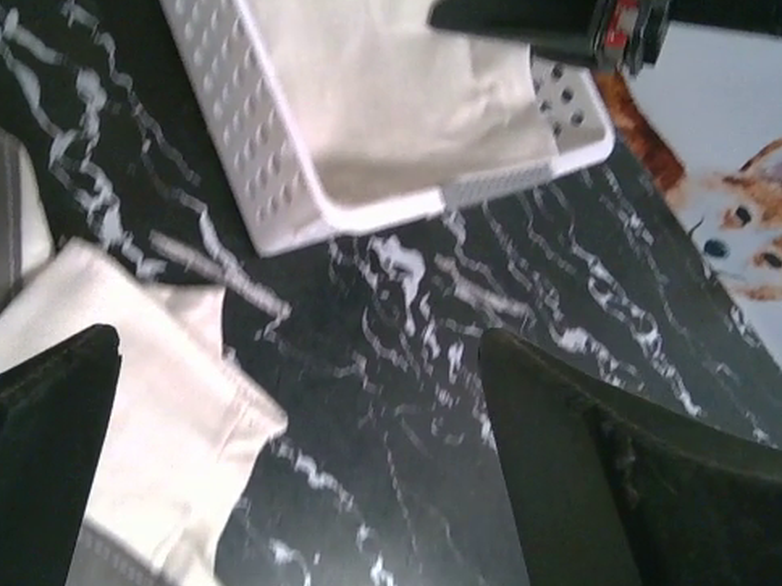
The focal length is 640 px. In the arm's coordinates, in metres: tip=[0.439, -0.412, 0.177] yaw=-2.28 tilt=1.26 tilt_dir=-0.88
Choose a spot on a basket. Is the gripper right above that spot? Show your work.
Basket: pixel (286, 207)
Spot straight below the gripper: (149, 406)
Error right in the picture ≈ 0.046 m
Error up in the picture ≈ 0.086 m
Picture right, in the arm's axes = (cos(yaw), sin(yaw)) = (cos(-2.28), sin(-2.28)) = (-0.651, -0.759)
Picture up, in the arm's axes = (-sin(yaw), cos(yaw)) = (0.759, -0.651)
Move = error right × picture right + error up × picture up = 0.046 × (-0.651, -0.759) + 0.086 × (0.759, -0.651) = (0.035, -0.091) m
New position = tip + move = (0.439, -0.412) + (0.035, -0.091) = (0.474, -0.503) m
Distance to move = √(0.035² + (-0.091)²) = 0.097 m
Lined up (within 0.02 m)? 0.097 ≥ 0.02, so no
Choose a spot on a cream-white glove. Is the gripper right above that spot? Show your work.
Cream-white glove: pixel (404, 107)
Spot straight below the gripper: (149, 406)
Error right in the picture ≈ 0.105 m
Error up in the picture ≈ 0.149 m
Picture right, in the arm's axes = (cos(yaw), sin(yaw)) = (cos(-2.28), sin(-2.28)) = (-0.651, -0.759)
Picture up, in the arm's axes = (-sin(yaw), cos(yaw)) = (0.759, -0.651)
Move = error right × picture right + error up × picture up = 0.105 × (-0.651, -0.759) + 0.149 × (0.759, -0.651) = (0.045, -0.177) m
New position = tip + move = (0.439, -0.412) + (0.045, -0.177) = (0.484, -0.589) m
Distance to move = √(0.045² + (-0.177)²) = 0.183 m
Lined up (within 0.02 m)? 0.183 ≥ 0.02, so no
